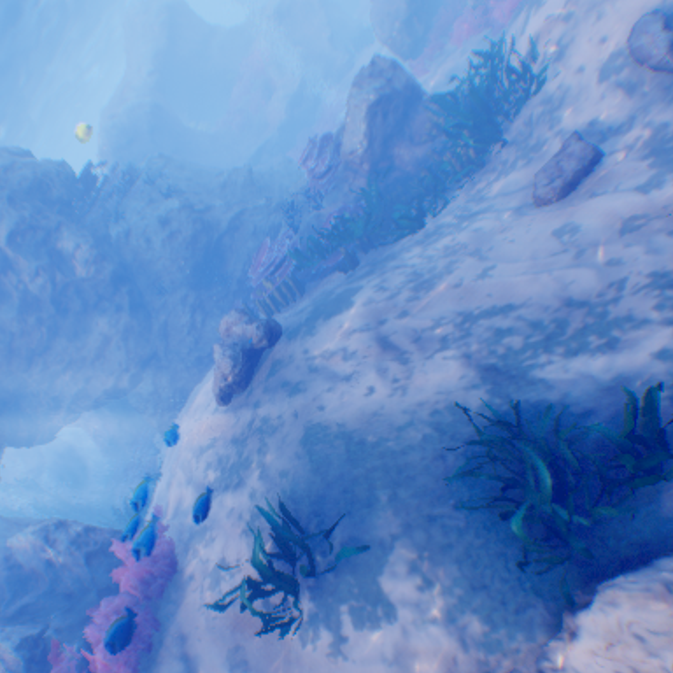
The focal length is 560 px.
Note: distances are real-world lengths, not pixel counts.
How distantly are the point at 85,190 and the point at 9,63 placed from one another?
14.2 meters

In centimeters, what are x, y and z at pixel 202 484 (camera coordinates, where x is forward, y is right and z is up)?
(967, -244, -270)

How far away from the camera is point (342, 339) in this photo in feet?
30.7

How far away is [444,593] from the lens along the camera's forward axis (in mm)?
5990

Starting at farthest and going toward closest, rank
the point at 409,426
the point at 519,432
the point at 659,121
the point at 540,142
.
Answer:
1. the point at 540,142
2. the point at 659,121
3. the point at 409,426
4. the point at 519,432

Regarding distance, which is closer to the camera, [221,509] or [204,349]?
[221,509]

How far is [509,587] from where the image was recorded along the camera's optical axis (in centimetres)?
568

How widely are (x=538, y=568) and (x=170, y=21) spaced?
33060mm

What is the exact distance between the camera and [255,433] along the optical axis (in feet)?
29.9

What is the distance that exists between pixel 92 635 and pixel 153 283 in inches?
412

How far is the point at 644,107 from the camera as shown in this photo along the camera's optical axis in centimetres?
968

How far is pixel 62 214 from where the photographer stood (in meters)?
15.7

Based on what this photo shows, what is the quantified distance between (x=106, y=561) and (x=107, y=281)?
7984mm

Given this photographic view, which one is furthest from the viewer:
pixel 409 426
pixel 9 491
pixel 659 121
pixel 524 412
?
pixel 9 491

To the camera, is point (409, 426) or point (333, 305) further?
point (333, 305)

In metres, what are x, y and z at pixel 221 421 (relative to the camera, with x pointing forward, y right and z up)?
(10.40, -2.21, -1.65)

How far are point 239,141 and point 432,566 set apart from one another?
86.2 ft

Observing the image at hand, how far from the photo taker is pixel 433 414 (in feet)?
24.4

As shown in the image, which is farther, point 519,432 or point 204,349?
point 204,349

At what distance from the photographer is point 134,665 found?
7.44m

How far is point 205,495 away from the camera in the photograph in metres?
7.13

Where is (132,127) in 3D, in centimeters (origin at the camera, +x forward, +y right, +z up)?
(2590, -924, 916)

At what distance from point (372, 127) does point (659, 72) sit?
6043 millimetres
